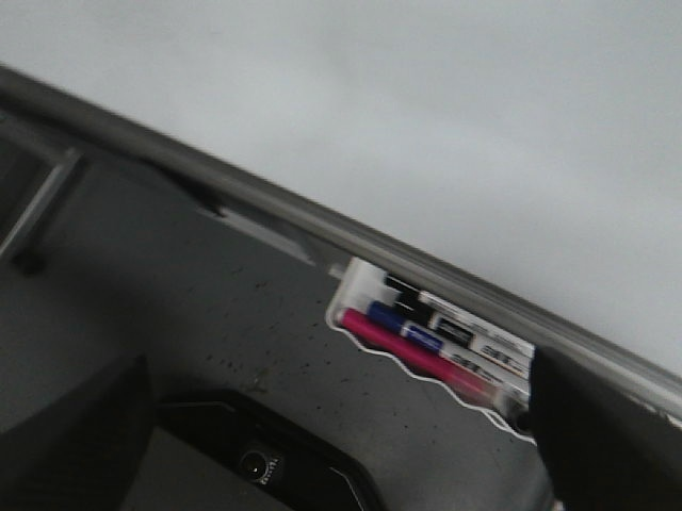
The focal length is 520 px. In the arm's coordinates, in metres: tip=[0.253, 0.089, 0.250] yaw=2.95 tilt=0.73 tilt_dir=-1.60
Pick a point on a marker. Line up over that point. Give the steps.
Marker: pixel (455, 377)
Spot straight below the gripper: (423, 431)
Gap right in the image: about 0.038 m
Gap up in the image: about 0.030 m
Image right, in the arm's axes = (cos(yaw), sin(yaw)) = (cos(2.95), sin(2.95)) = (-0.982, 0.190)
Image up, in the arm's axes = (-sin(yaw), cos(yaw)) = (-0.190, -0.982)
Move = gap right * image right + gap up * image up = 0.038 * (-0.982, 0.190) + 0.030 * (-0.190, -0.982) = (-0.043, -0.022) m
New position = tip + move = (0.253, 0.089) + (-0.043, -0.022) = (0.210, 0.067) m
Distance to move = sqrt((-0.043)^2 + (-0.022)^2) = 0.048 m
Already lined up (within 0.02 m)? 0.048 >= 0.02, so no
